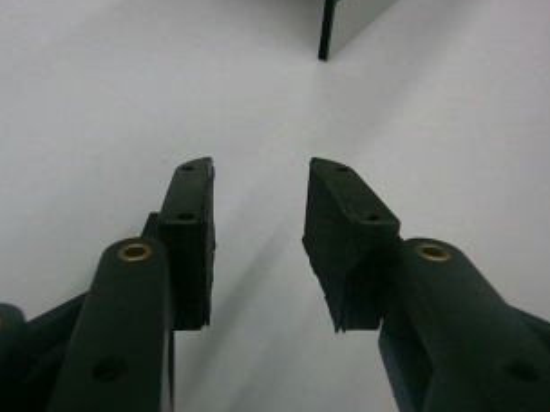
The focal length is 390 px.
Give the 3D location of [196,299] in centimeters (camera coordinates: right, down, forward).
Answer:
(-1.6, 1.9, 7.8)

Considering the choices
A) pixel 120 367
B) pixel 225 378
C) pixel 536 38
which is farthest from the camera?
pixel 536 38

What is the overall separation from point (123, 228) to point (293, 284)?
63mm

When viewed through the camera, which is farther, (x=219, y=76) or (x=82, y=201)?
(x=219, y=76)

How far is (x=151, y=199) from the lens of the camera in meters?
0.143

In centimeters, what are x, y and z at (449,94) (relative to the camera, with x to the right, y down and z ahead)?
(8.6, -5.5, 20.4)

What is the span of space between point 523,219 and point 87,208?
0.176m

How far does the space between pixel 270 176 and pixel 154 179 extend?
4.6cm

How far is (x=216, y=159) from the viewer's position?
15.7 centimetres

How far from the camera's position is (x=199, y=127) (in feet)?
0.536

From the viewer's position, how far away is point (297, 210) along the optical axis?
0.154 metres

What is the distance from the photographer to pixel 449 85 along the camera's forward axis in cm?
20.7

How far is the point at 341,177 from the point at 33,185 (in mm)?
112

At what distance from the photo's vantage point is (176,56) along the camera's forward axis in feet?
0.589

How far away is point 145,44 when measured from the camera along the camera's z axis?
180 mm

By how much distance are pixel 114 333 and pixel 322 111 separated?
149 mm

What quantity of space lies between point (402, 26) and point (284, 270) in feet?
0.528

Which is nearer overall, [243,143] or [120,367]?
[120,367]

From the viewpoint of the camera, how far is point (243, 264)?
139 mm

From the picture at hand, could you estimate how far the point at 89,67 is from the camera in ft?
0.545

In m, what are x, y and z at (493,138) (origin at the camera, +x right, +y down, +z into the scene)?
(0.102, -0.032, 0.196)

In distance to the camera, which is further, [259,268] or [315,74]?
[315,74]

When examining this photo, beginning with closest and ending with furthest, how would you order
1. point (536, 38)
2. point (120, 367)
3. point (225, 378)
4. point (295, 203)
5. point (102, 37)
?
point (120, 367) < point (225, 378) < point (295, 203) < point (102, 37) < point (536, 38)
